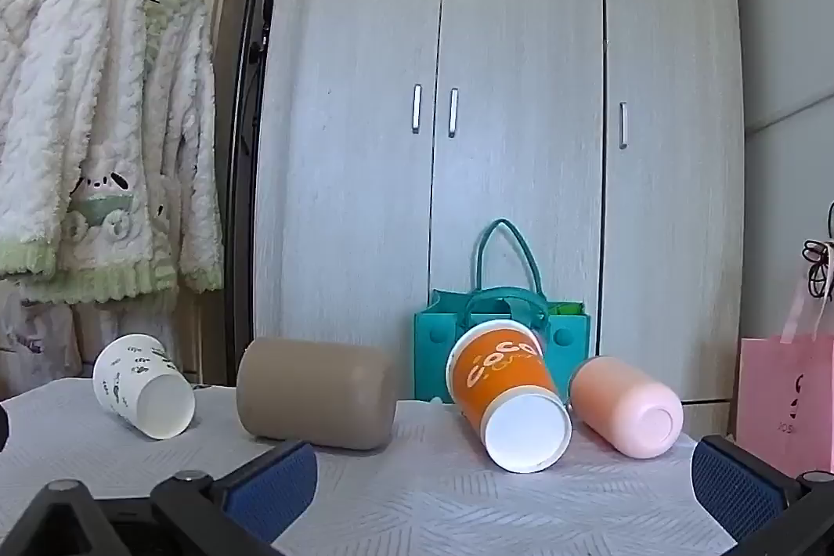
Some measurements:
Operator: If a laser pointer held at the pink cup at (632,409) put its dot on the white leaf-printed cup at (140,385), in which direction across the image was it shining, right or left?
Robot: left
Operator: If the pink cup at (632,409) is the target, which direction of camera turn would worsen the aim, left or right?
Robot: left
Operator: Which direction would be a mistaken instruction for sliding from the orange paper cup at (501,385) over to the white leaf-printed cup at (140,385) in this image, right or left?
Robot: right
